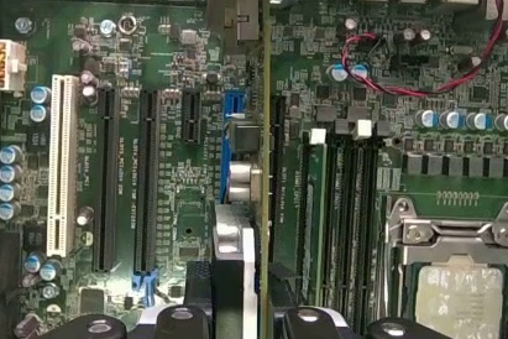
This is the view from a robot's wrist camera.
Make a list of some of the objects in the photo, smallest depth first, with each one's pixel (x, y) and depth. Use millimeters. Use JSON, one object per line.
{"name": "white PCI slot", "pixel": [63, 140], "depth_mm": 232}
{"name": "black PCI Express slot", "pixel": [190, 99], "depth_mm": 235}
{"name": "blue capacitor", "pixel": [40, 94], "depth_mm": 236}
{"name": "blue capacitor", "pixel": [32, 262], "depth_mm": 236}
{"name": "black PCI Express slot", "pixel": [109, 102], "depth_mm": 239}
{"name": "black PCI Express slot", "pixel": [148, 129], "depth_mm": 241}
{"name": "black memory slot", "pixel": [277, 103], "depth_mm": 242}
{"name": "black memory slot", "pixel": [304, 205], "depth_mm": 243}

